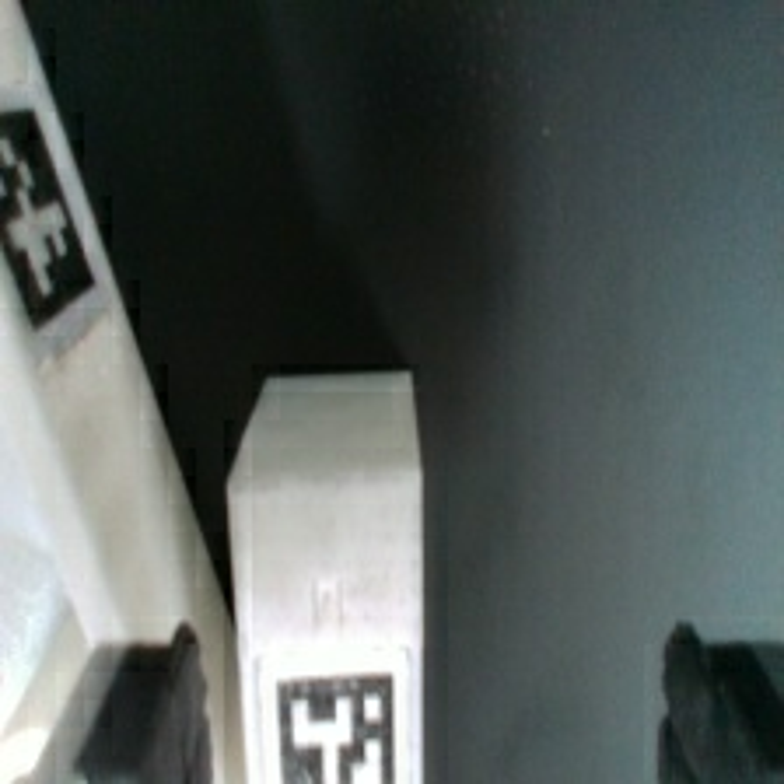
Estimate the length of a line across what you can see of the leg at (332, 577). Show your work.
Physical size ≈ 3.0 cm
Edges: (232, 577), (421, 577)
Apparent size = 421 − 232 = 189 px
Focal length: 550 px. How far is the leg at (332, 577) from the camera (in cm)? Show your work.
Distance = focal length × physical size / apparent size = 550 × 3.0 / 189 = 8.7 cm
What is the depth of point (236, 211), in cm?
10.8
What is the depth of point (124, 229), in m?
0.11
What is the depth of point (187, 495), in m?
0.12
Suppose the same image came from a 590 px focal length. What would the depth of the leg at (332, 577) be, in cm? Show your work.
Distance = focal length × physical size / apparent size = 590 × 3.0 / 189 = 9.4 cm
